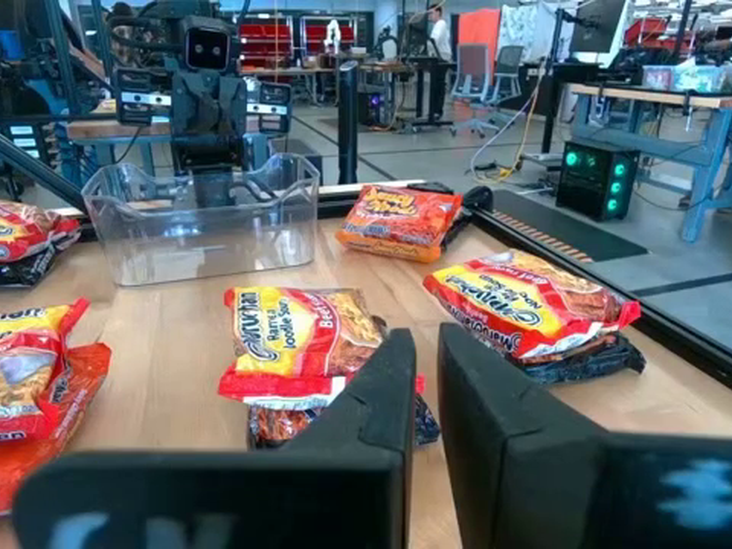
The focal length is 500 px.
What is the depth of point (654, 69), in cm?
287.0
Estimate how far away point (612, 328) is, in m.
0.358
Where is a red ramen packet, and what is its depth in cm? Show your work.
Location: (534, 310)
Opposite edges: (440, 269), (592, 338)
Size in pixels = √((592 − 440)² + (338 − 269)²) = 167 px
True size ≈ 12.6 cm
Depth = focal length × true size / size in pixels = 500 × 12.6 / 167 = 37.7 cm
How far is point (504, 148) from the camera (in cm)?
456.2
